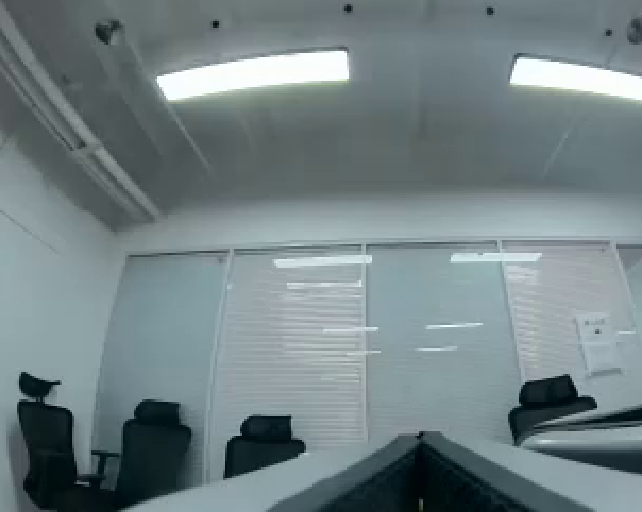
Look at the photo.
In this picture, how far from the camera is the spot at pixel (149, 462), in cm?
Roughly 184.7cm.
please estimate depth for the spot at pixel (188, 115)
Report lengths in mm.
About 2964mm.
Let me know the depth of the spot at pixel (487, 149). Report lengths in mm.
About 2645mm.
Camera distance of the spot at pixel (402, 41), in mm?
Somewhere near 2164mm.
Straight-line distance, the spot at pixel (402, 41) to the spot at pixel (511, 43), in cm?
Estimated: 86.0cm.
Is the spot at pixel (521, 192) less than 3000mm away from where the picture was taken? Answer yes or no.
yes
